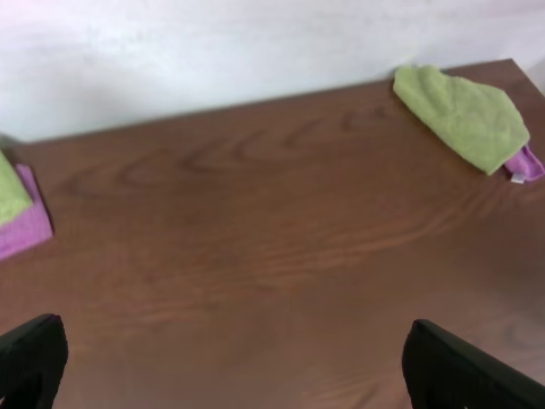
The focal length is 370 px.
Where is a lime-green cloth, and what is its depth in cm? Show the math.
Position in the image: (464, 108)
Edge pixels: (421, 67), (513, 153)
Span in pixels = √((513 - 421)² + (153 - 67)²) = 126 px
Real span ≈ 26.3 cm
Distance = focal length · real span / span in pixels = 370 · 26.3 / 126 = 77.2 cm
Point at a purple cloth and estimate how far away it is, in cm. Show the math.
Position in the image: (526, 166)
Edge pixels: (515, 155), (534, 179)
Span in pixels = √((534 - 515)² + (179 - 155)²) = 31 px
Real span ≈ 6.1 cm
Distance = focal length · real span / span in pixels = 370 · 6.1 / 31 = 72.8 cm
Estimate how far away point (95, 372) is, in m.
0.49
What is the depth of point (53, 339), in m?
0.09
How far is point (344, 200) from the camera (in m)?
0.66
